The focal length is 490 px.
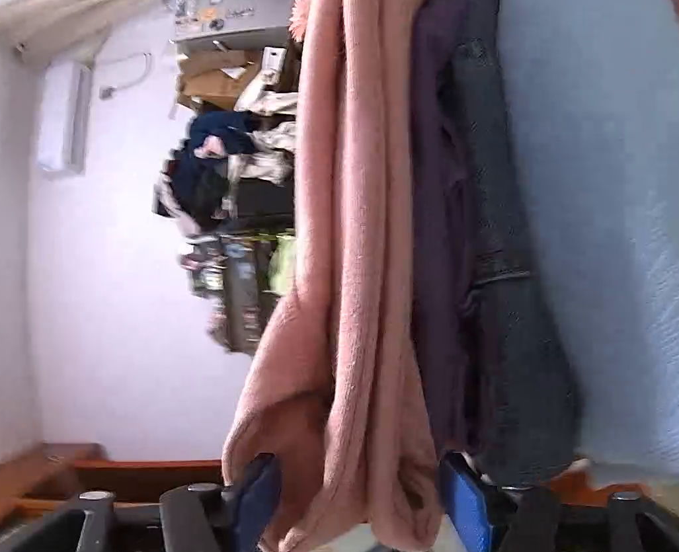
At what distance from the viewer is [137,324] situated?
263.6 cm

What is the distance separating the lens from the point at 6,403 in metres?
2.321

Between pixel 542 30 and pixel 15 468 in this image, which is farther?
pixel 15 468

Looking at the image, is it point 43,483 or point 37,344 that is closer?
point 43,483

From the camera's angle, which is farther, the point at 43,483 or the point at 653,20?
the point at 43,483

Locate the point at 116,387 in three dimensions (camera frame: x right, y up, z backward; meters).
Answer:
(-1.317, -0.611, -2.611)

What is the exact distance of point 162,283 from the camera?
2649mm

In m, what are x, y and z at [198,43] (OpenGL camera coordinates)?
(-0.724, 1.214, -2.264)

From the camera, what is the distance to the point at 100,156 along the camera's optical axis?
8.810 ft

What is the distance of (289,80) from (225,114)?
344mm

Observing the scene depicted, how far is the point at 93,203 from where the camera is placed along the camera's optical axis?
267.3 cm

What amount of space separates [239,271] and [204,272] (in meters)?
0.203

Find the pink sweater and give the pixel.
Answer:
(354,260)

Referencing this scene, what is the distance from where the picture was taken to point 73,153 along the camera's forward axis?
2622 millimetres

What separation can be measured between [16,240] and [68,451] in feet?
4.311

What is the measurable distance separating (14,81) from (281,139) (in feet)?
6.276

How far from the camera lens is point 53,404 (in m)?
2.600

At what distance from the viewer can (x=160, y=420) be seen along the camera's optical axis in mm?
2604
